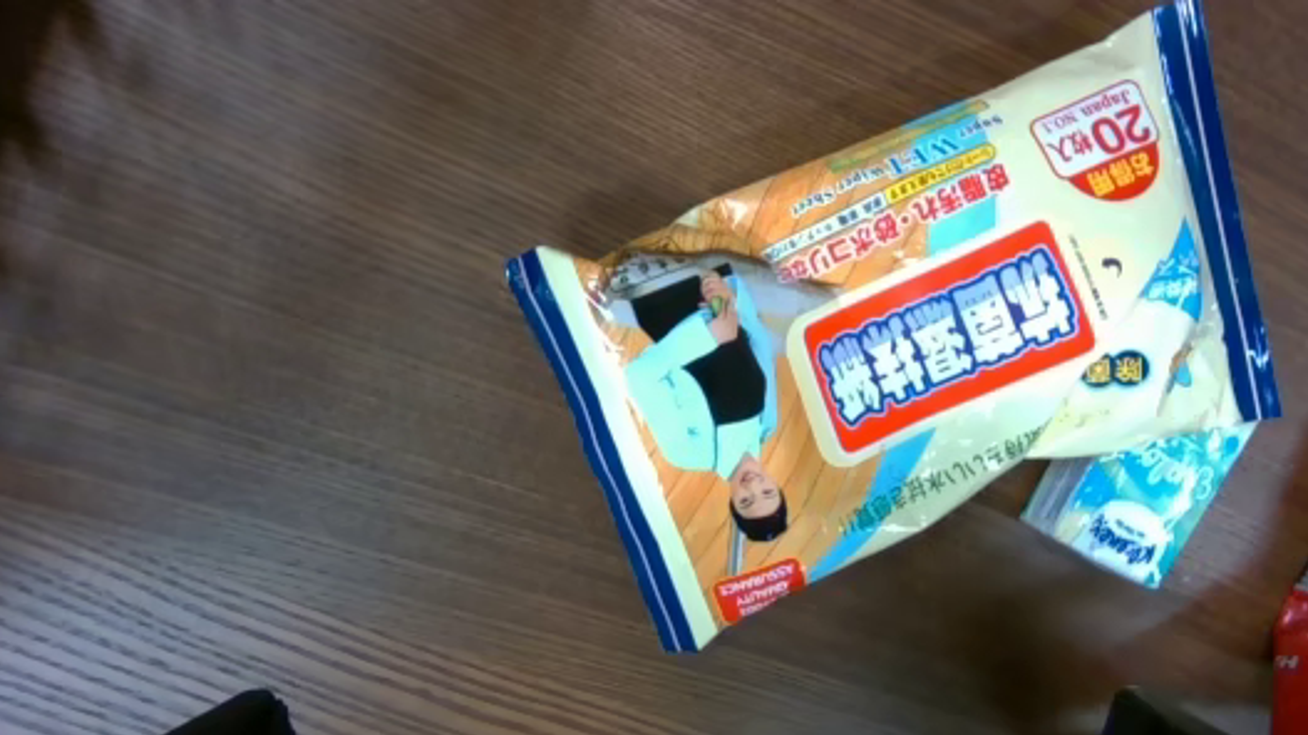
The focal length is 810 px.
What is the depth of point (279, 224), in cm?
24.2
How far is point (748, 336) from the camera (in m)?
0.234
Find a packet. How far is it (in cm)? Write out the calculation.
Position in the image: (954, 306)
Endpoints: (590, 458), (1236, 208)
Apparent size = sqrt((1236 - 590)^2 + (458 - 208)^2) = 693 px
Physical size: about 21.7 cm
Depth = focal length * physical size / apparent size = 810 * 21.7 / 693 = 25.4 cm
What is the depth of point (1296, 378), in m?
0.310
